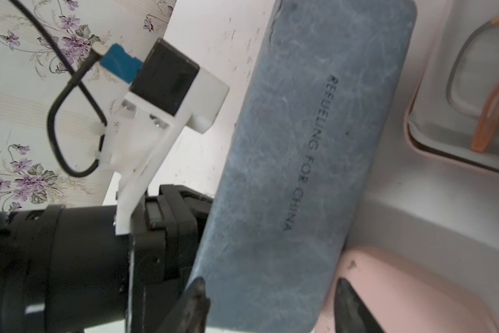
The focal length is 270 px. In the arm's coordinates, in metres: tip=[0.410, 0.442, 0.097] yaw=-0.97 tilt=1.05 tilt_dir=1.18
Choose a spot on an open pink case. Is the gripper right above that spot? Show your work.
Open pink case: pixel (493, 166)
Spot straight below the gripper: (329, 281)
Error right in the picture ≈ 0.067 m
Error up in the picture ≈ 0.049 m
Picture right, in the arm's axes = (cos(yaw), sin(yaw)) = (cos(-0.97), sin(-0.97)) = (0.565, -0.825)
Picture up, in the arm's axes = (-sin(yaw), cos(yaw)) = (0.825, 0.565)
Move = error right × picture right + error up × picture up = 0.067 × (0.565, -0.825) + 0.049 × (0.825, 0.565) = (0.078, -0.028) m
New position = tip + move = (0.410, 0.442) + (0.078, -0.028) = (0.488, 0.414) m
Distance to move = √(0.078² + (-0.028)²) = 0.083 m
Lined up (within 0.02 m)? 0.083 ≥ 0.02, so no
